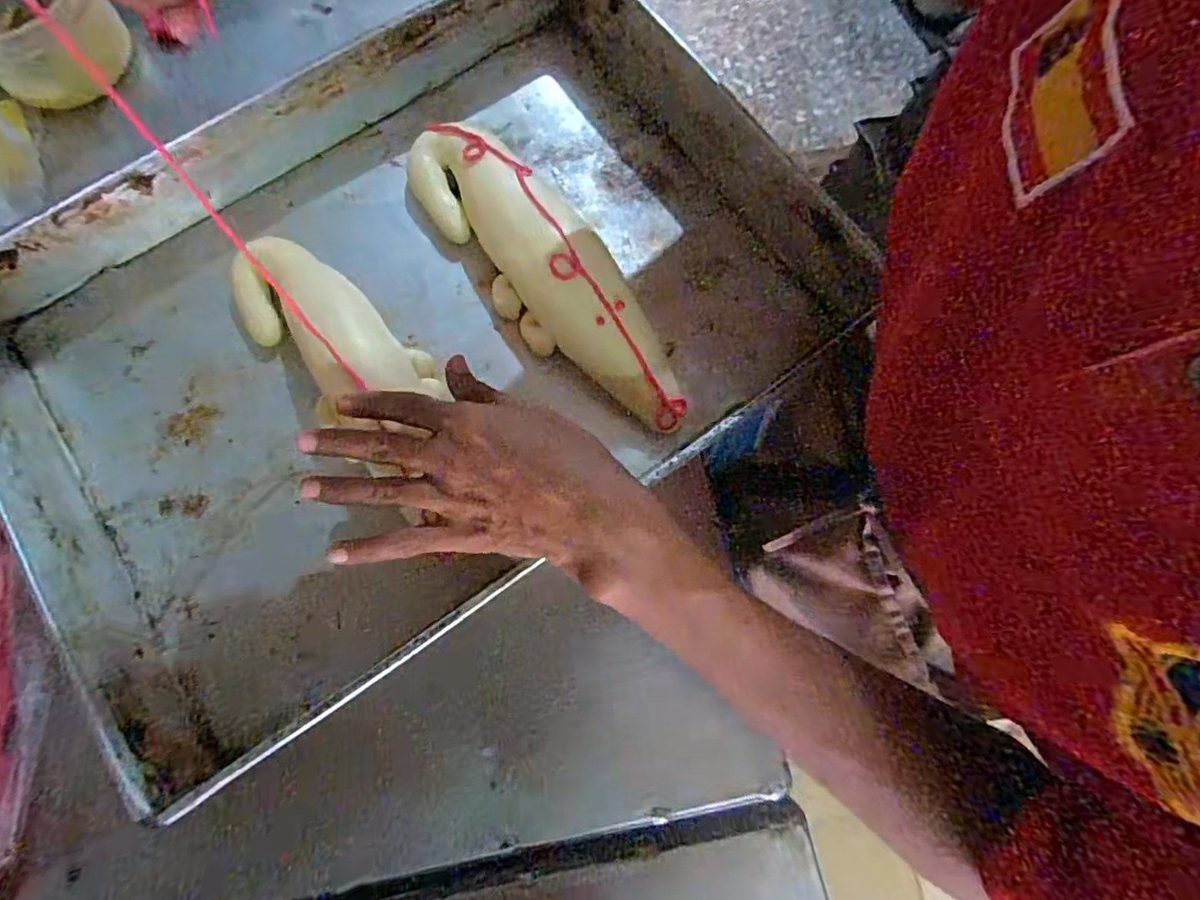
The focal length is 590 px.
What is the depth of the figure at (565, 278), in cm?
40.4
